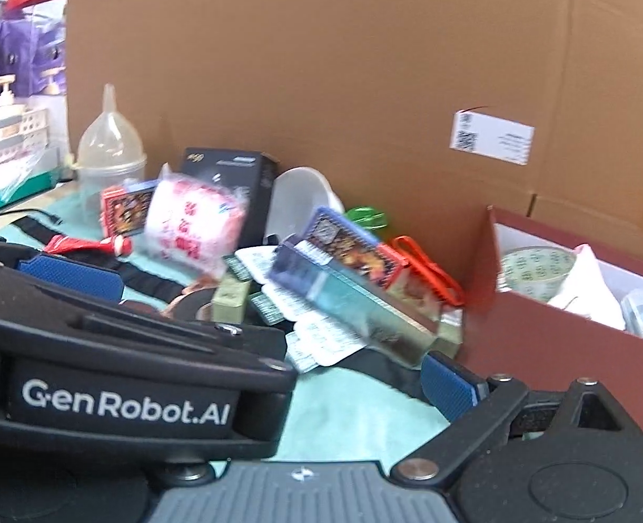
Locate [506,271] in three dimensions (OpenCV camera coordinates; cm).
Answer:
(18.9, 1.0, 36.7)

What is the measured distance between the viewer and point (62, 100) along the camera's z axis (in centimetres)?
52.5

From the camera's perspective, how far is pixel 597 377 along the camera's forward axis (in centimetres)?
22.1

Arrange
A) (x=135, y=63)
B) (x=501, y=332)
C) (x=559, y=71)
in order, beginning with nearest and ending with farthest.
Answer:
(x=501, y=332)
(x=559, y=71)
(x=135, y=63)

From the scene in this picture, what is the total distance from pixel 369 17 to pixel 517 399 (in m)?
0.367

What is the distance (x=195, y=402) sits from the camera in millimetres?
62

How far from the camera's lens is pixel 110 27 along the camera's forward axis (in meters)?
0.411

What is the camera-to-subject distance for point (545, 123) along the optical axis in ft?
1.052

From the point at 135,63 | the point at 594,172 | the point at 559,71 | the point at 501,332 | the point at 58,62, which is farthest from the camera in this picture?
the point at 58,62

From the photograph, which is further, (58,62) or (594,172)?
(58,62)

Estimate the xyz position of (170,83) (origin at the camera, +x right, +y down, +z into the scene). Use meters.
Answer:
(-0.186, -0.224, 0.428)

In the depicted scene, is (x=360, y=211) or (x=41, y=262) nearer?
(x=41, y=262)

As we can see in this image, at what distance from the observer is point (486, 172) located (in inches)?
14.33

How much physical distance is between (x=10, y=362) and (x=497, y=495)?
75 mm

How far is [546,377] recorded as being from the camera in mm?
237

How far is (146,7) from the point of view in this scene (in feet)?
1.263

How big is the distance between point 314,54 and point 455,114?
0.510 ft

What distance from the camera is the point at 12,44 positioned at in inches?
20.23

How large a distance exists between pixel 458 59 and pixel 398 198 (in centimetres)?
16.0

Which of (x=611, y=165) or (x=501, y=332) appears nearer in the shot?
(x=501, y=332)

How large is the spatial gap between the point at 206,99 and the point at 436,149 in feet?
0.882

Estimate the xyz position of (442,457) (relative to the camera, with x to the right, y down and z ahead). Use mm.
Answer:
(22, 35, 61)
